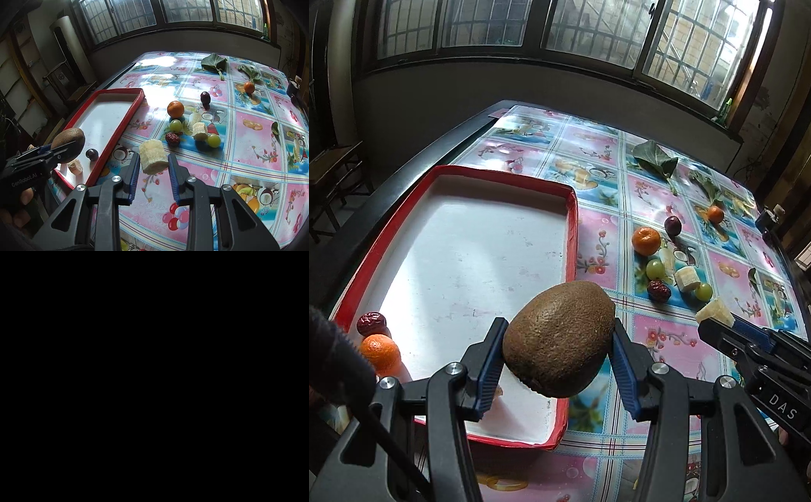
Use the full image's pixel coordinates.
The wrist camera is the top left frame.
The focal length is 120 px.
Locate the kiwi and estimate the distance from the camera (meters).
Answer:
(67, 139), 0.129 meters

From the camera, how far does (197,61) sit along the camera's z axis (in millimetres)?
418

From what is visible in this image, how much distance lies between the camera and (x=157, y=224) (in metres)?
0.129

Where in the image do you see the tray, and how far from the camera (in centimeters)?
[123, 127], 25.1 centimeters

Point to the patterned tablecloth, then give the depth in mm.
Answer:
(251,146), 164 mm

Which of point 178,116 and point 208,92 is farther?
point 208,92

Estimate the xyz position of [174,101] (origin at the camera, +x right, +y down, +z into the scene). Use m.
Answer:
(0.045, -0.052, 0.239)

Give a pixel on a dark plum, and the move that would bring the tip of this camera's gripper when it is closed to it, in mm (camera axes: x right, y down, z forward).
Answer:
(92, 154), offset (-123, 18, 82)

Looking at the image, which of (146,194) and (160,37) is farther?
(160,37)

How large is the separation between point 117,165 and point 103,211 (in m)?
0.172

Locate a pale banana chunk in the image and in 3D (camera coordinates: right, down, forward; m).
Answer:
[154,156], at (0.001, 0.027, 0.107)

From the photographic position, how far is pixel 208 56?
0.411 metres

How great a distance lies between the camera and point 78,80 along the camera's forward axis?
1450mm

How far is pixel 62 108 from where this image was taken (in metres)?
1.503

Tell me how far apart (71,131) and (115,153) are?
0.109 meters

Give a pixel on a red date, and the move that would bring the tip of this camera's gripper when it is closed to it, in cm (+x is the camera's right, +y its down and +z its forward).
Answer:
[172,138], offset (3.2, -1.7, 7.3)

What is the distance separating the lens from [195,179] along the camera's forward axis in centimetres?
7.8

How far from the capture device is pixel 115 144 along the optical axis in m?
0.245

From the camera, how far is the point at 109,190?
6.5cm

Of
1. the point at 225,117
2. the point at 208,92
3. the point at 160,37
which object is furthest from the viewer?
the point at 160,37

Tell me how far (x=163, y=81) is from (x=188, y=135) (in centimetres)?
22.3

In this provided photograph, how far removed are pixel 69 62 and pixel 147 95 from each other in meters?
1.785

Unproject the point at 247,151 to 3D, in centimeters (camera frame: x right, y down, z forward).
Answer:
(17.2, 4.4, 16.3)
